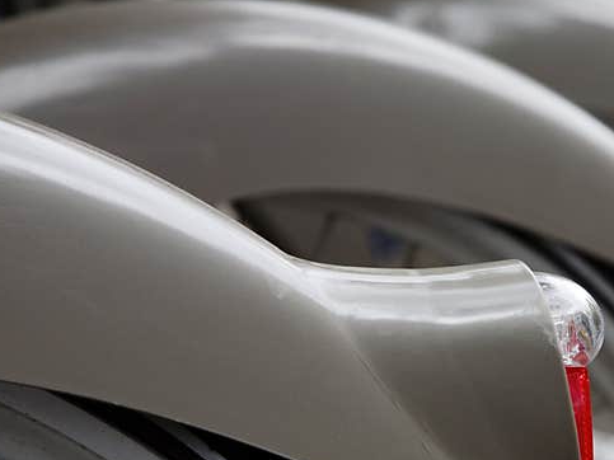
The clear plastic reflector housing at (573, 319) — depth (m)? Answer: 1.311 meters.
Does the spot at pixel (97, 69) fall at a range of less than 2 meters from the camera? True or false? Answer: True.
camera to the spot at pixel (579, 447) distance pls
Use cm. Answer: 131.8 centimeters.
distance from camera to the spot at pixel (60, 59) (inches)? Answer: 62.0 inches.
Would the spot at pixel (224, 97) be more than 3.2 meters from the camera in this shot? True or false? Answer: False.
